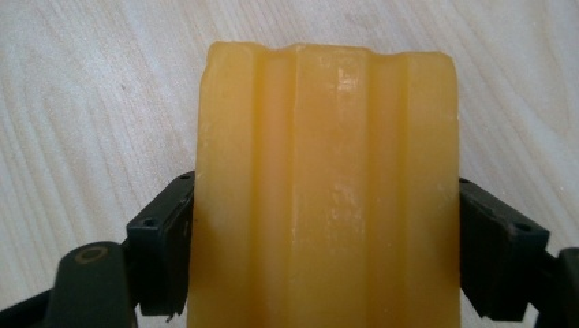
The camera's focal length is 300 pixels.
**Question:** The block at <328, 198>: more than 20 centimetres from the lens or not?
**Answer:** No

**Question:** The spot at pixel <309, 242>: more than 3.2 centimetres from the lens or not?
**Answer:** Yes

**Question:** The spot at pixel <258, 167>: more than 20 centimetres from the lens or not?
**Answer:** No

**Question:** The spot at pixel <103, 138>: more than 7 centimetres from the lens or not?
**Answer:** Yes

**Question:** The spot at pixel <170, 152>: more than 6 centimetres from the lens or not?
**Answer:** Yes

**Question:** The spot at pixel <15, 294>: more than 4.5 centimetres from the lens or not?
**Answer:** Yes

